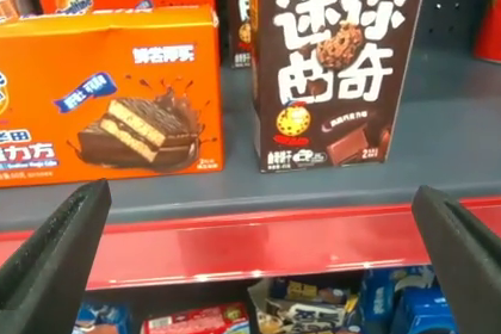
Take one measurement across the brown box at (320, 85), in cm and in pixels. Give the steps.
Actual size ≈ 9.3 cm
Endpoints: (254, 85), (401, 85)
Apparent size = 401 − 254 = 147 px
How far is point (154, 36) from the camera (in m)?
0.217
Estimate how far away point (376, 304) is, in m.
0.608
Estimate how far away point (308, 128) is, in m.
0.257
